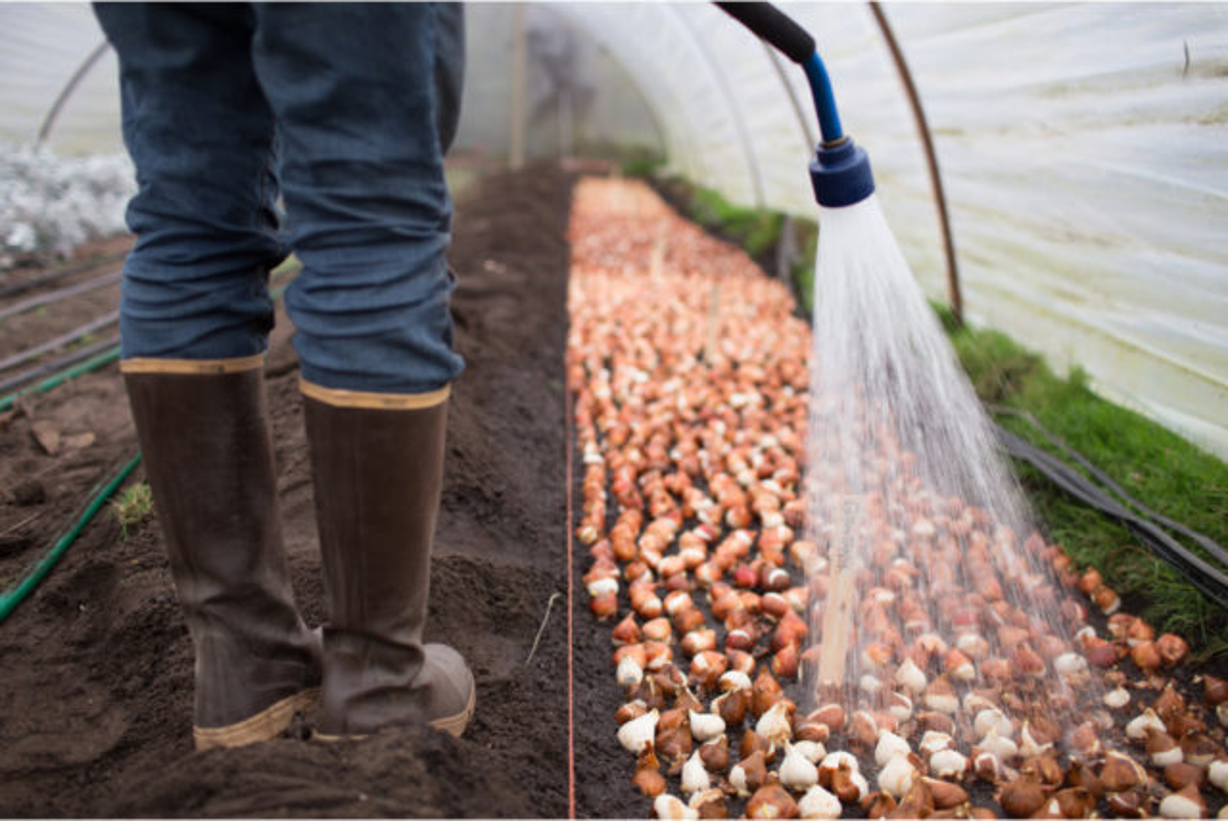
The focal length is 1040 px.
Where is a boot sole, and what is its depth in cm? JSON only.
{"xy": [438, 724], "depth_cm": 103.0}
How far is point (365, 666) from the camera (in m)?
0.962
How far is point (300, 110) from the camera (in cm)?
83.1
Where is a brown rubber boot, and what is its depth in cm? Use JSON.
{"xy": [225, 541], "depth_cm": 96.7}
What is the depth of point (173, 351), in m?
0.936
